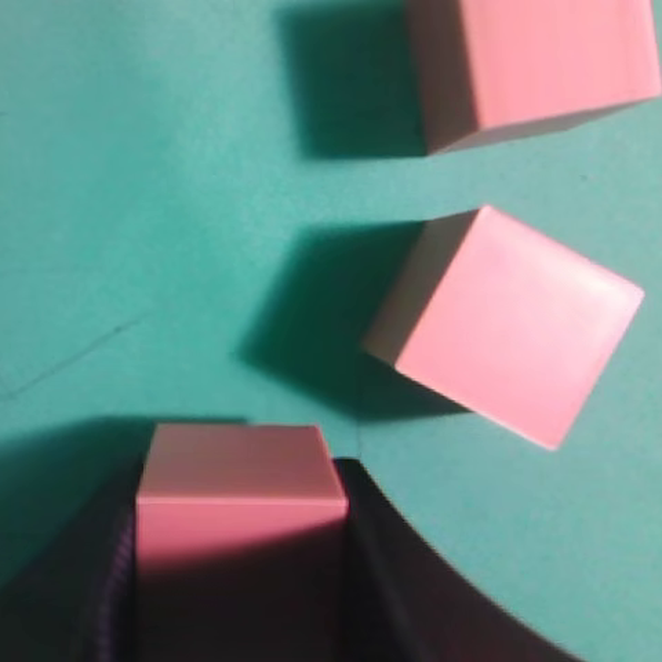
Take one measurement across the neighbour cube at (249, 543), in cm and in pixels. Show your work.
Real size ≈ 2.9 cm
Endpoints: (137, 543), (341, 543)
Apparent size = 341 - 137 = 204 px
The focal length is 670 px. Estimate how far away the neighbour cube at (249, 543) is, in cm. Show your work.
Distance from the camera = focal length × real size / apparent size = 670 × 2.9 / 204 = 9.5 cm
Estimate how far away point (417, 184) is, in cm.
13.8
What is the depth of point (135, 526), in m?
0.099
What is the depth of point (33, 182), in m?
0.136
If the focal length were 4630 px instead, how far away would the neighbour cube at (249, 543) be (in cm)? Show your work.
Distance from the camera = focal length × real size / apparent size = 4630 × 2.9 / 204 = 65.8 cm
